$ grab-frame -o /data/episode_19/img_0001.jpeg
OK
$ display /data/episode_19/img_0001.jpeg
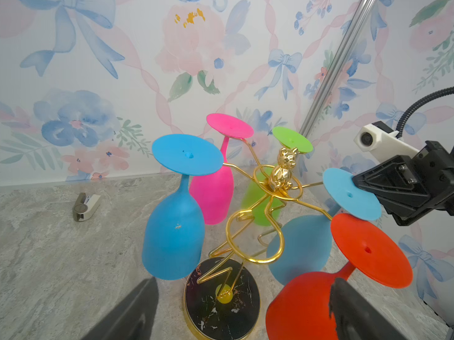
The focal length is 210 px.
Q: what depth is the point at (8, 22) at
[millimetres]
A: Approx. 382 mm
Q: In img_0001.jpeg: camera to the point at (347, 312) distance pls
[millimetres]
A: Approx. 76 mm
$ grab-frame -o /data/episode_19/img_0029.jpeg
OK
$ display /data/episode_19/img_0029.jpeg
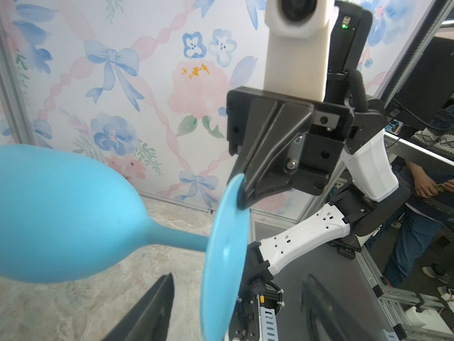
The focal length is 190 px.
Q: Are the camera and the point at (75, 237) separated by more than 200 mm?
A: No
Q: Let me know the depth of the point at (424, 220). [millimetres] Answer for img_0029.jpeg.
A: Approx. 1130 mm
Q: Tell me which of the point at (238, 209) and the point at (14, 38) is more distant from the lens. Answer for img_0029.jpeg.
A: The point at (14, 38)
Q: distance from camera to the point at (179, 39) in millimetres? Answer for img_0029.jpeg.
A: Approx. 495 mm
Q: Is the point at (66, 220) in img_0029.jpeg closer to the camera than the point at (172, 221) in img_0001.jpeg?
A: Yes
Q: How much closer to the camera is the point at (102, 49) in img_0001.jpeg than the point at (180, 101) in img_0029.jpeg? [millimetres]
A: 113 mm
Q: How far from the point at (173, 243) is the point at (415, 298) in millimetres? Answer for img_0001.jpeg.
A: Approx. 713 mm
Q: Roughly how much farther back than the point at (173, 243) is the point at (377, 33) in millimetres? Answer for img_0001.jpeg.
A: Approx. 396 mm
